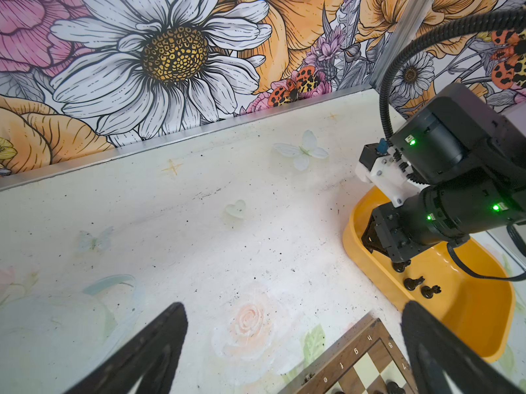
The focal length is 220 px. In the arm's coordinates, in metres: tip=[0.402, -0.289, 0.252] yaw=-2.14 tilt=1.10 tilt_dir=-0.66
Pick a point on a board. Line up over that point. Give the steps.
Board: at (360, 340)
Going straight down, the gripper lands at: (259, 346)
Error right in the image ≈ 0.132 m
Error up in the image ≈ 0.006 m
Image right, in the arm's axes = (cos(yaw), sin(yaw)) = (cos(-2.14), sin(-2.14)) = (-0.539, -0.842)
Image up, in the arm's axes = (-sin(yaw), cos(yaw)) = (0.842, -0.539)
Move = error right · image right + error up · image up = 0.132 · (-0.539, -0.842) + 0.006 · (0.842, -0.539) = (-0.066, -0.114) m
New position = tip + move = (0.402, -0.289) + (-0.066, -0.114) = (0.336, -0.403) m
Length of the move = √((-0.066)² + (-0.114)²) = 0.132 m
Lined up before moving (within 0.02 m)? 0.132 ≥ 0.02, so no
